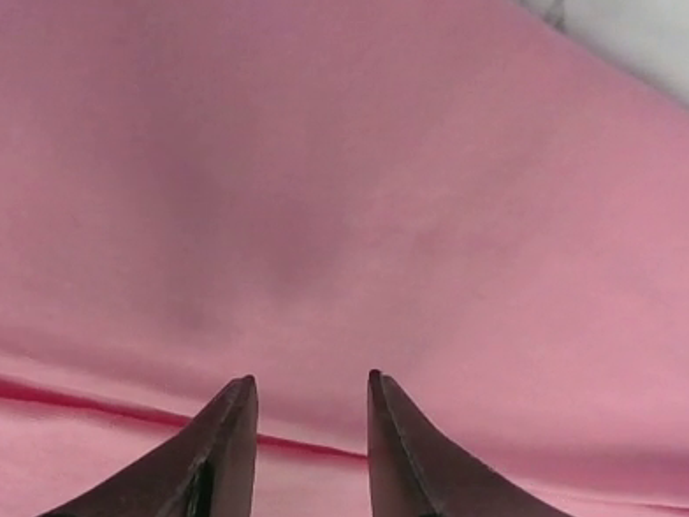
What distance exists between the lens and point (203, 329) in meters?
0.162

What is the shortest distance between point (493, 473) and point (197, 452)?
0.042 meters

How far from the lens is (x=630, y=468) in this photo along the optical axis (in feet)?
0.853

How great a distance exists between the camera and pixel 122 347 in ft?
0.515

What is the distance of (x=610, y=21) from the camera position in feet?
0.510

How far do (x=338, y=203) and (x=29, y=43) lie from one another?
0.070m

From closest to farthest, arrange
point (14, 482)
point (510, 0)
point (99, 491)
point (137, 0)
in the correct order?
point (99, 491) → point (137, 0) → point (510, 0) → point (14, 482)

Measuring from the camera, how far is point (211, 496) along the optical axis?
88 millimetres

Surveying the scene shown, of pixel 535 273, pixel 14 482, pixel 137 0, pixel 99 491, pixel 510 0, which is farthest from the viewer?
pixel 535 273

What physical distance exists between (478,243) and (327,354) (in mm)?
48

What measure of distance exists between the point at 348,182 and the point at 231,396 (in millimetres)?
55

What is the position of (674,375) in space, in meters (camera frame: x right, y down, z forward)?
(0.112, 0.040, 0.236)

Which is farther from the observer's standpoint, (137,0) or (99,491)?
(137,0)

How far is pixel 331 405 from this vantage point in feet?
0.623

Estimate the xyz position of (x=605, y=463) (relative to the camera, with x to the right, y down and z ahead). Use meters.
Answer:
(0.096, 0.075, 0.252)

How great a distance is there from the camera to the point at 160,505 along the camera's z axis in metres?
0.078

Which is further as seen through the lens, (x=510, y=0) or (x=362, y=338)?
(x=362, y=338)

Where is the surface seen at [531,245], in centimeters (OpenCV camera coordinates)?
(4.9, -0.3, 18.3)

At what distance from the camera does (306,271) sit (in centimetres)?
16.3

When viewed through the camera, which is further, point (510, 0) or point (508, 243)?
point (508, 243)

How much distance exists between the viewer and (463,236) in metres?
0.173

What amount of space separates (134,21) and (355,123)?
49mm

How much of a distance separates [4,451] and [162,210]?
7.5 centimetres
